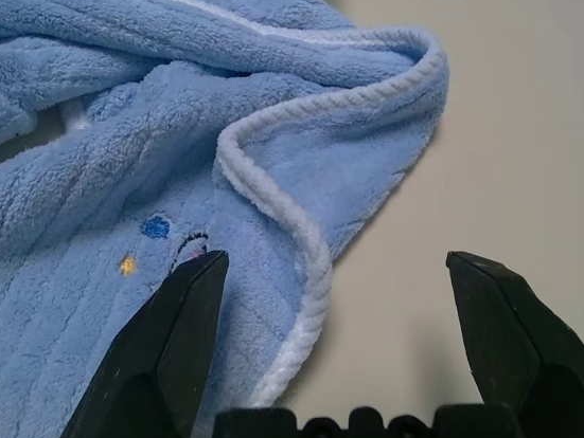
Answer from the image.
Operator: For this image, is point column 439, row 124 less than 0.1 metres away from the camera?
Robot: No
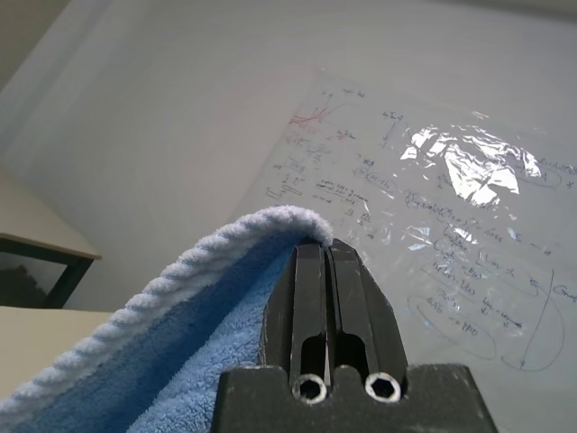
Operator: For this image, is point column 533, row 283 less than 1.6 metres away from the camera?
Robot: Yes
